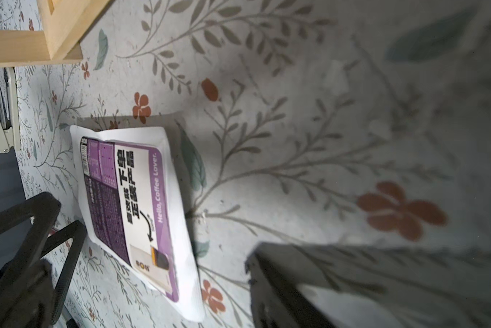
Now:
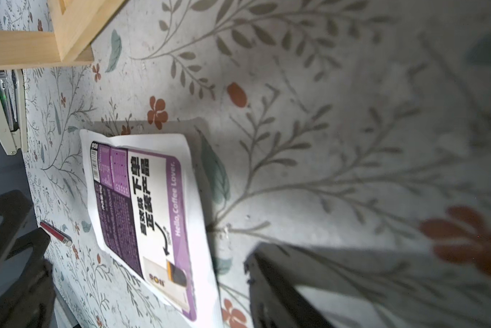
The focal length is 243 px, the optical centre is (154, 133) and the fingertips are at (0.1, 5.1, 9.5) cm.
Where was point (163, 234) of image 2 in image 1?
[147, 222]
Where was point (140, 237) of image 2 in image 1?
[127, 226]
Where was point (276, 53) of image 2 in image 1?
[241, 52]
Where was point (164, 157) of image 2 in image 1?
[146, 148]
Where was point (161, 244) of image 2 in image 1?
[146, 231]
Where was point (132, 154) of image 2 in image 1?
[118, 147]
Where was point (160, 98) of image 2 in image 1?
[144, 93]
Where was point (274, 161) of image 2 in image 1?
[242, 149]
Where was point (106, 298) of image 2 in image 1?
[97, 289]
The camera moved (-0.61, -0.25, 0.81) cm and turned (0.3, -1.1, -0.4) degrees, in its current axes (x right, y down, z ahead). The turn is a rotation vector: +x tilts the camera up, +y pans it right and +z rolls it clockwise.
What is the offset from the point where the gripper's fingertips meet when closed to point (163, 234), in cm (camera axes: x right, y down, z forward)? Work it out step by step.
Same point in image 1: (147, 222)
Lens distortion: small
Without the rotation = (147, 222) rotated by (-0.3, 1.1, 0.4) degrees = (151, 223)
Shift in x = 151 − 163 = -12 px
Pixels from centre = 151 − 154 = -3 px
Depth = (focal length × move right − pixels from centre × move ahead) / shift = (243 × (-0.61) − (-3) × 0.81) / (-12) = (-148.23 − (-2.43)) / (-12) = -145.8 / (-12) = 12.2 cm
Right of the camera ≈ 0.5 cm
Down from the camera ≈ 4.7 cm
Offset = (right, down, depth) − fingertips = (0.5, 4.7, 12.2) − (0.1, 5.1, 9.5) = (0.4, -0.4, 2.7) cm
Would closing now pinch that exact spot? no
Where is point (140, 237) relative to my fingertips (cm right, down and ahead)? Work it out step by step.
Same point in image 1: (127, 226)
Lens distortion: small
Without the rotation = (127, 226) rotated by (-0.3, 1.1, 0.4) degrees = (131, 227)
Shift in y = 227 − 237 = -10 px
Pixels from centre = 227 − 133 = 94 px
Depth = (focal length × move down − pixels from centre × move ahead) / shift = (243 × (-0.25) − 94 × 0.81) / (-10) = (-60.75 − 76.14) / (-10) = -136.89 / (-10) = 13.7 cm
Right of the camera ≈ -0.7 cm
Down from the camera ≈ 5.4 cm
Offset = (right, down, depth) − fingertips = (-0.7, 5.4, 13.7) − (0.1, 5.1, 9.5) = (-0.8, 0.3, 4.2) cm
Would closing now pinch that exact spot? no
